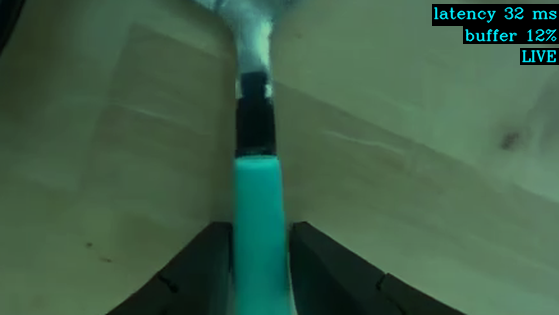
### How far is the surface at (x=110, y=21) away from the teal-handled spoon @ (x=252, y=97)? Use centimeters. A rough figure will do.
~3 centimetres

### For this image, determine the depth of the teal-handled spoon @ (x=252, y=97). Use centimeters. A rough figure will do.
~9 centimetres

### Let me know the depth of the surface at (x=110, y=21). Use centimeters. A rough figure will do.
~8 centimetres

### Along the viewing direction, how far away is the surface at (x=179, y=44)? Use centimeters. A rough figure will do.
~9 centimetres

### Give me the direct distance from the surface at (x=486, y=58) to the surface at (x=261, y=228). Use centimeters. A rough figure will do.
~6 centimetres

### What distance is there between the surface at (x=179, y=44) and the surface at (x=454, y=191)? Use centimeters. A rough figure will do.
~8 centimetres

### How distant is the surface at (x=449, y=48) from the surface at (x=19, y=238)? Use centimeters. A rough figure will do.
~11 centimetres

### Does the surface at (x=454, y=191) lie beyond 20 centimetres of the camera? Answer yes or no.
no

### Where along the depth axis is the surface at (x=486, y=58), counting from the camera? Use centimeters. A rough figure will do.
~10 centimetres

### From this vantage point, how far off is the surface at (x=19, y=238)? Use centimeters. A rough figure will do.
~10 centimetres

